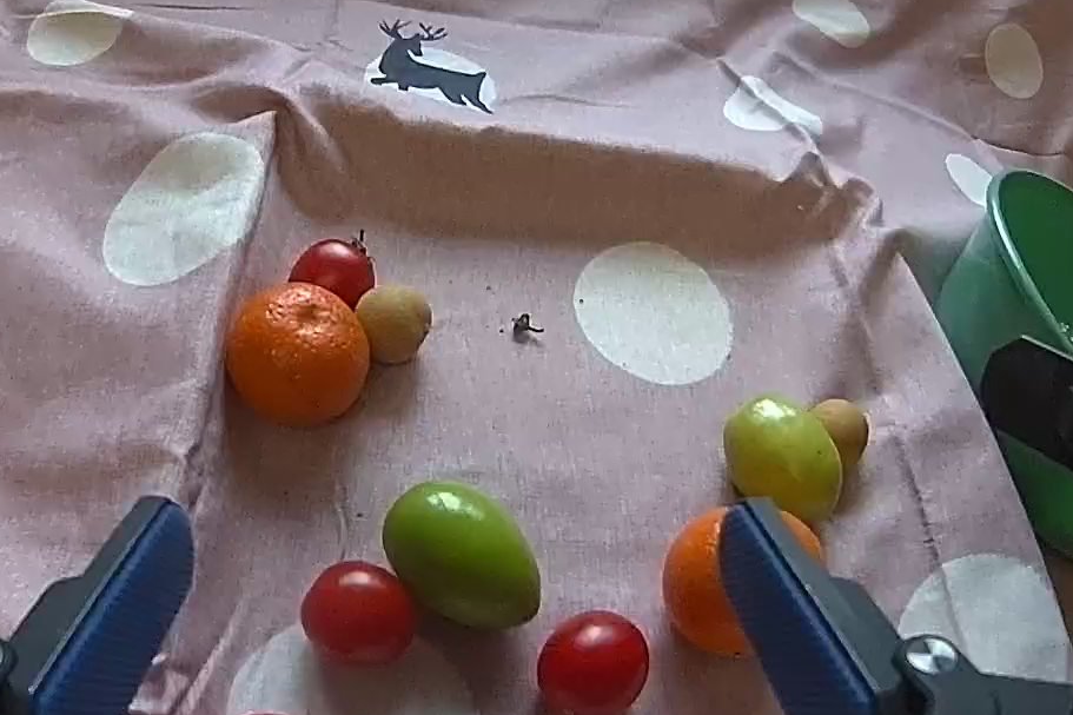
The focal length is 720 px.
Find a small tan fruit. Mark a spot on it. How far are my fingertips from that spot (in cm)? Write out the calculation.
Where the fingertips would meet: at (462, 500), depth ~ 13.1 cm
Small tan fruit: at (392, 313), depth ~ 22.8 cm
Ahead = object depth - fingertip depth = 22.8 - 13.1 = 9.7 cm
Right of the fingertips ~ -2.2 cm
Down from the fingertips ~ -3.4 cm
Straight-line distance = sqrt(ahead**2 + right**2 + down**2) = sqrt(9.7**2 + (-2.2)**2 + (-3.4)**2) = 10.5 cm
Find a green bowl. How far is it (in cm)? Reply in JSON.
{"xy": [1047, 266], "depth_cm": 29.5}
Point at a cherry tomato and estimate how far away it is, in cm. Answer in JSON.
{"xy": [359, 611], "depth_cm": 16.1}
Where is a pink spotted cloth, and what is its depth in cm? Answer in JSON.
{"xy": [707, 64], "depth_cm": 41.9}
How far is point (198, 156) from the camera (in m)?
0.252
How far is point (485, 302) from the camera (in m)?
0.267
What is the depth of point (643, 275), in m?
0.290
